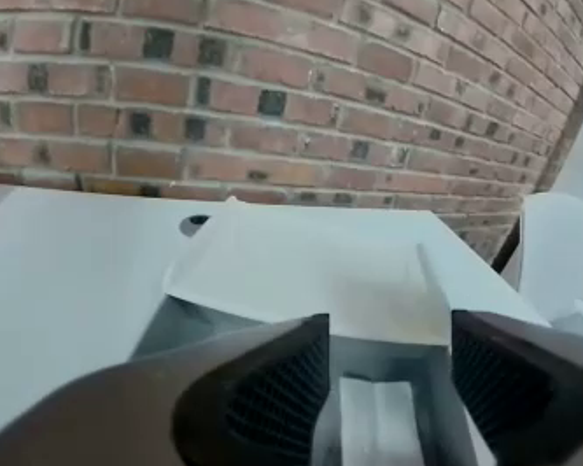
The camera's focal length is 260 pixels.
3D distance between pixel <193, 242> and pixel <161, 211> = 20 cm
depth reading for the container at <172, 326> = 24 cm
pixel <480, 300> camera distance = 33 cm
